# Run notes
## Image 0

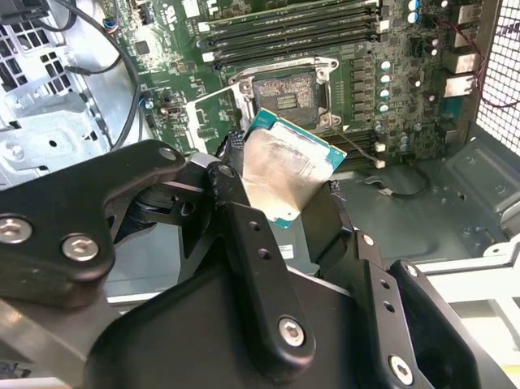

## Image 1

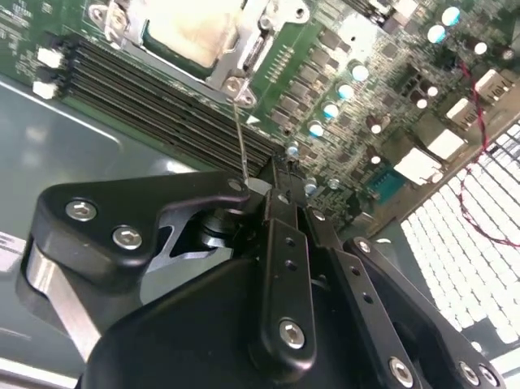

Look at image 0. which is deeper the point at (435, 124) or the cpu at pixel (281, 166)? the point at (435, 124)
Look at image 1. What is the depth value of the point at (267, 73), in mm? 187mm
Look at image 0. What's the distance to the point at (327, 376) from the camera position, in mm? 64mm
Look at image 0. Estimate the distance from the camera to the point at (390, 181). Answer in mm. 334mm
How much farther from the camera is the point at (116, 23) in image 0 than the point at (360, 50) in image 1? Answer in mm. 85mm
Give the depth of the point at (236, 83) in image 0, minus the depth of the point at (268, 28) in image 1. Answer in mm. 125mm
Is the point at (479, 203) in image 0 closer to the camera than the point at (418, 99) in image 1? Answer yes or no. no
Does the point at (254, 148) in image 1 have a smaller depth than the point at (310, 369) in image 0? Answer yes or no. no
